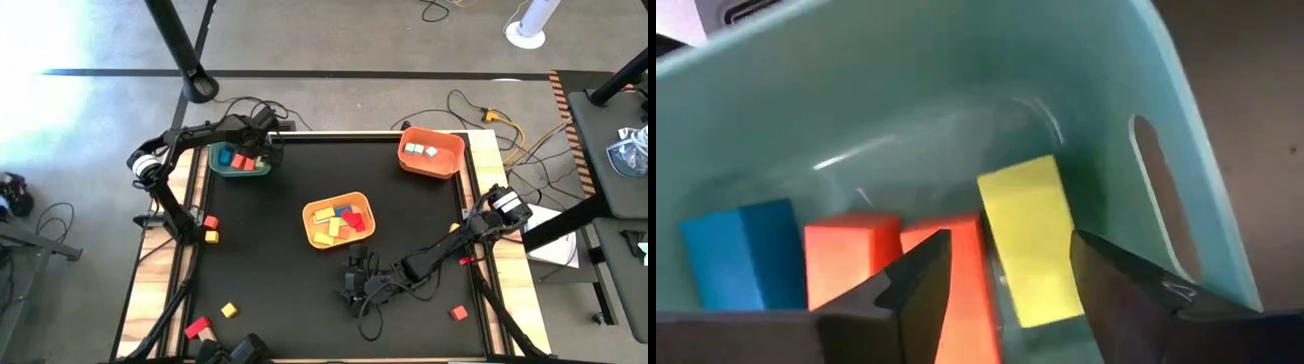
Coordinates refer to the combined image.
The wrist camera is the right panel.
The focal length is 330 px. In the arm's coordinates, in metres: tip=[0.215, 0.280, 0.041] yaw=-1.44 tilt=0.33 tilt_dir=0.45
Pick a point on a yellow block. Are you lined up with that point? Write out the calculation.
Yellow block: pixel (1025, 202)
Spot straight below the gripper: (1013, 238)
Error right in the picture ≈ 0.005 m
Error up in the picture ≈ 0.012 m
Picture right, in the arm's axes = (cos(yaw), sin(yaw)) = (cos(-1.44), sin(-1.44)) = (0.130, -0.991)
Picture up, in the arm's axes = (-sin(yaw), cos(yaw)) = (0.991, 0.130)
Move = error right * picture right + error up * picture up = 0.005 * (0.130, -0.991) + 0.012 * (0.991, 0.130) = (0.013, -0.003) m
New position = tip + move = (0.215, 0.280) + (0.013, -0.003) = (0.228, 0.277) m
Distance to move = sqrt(0.013^2 + (-0.003)^2) = 0.013 m
Lined up (within 0.02 m)? 0.013 < 0.02, so yes
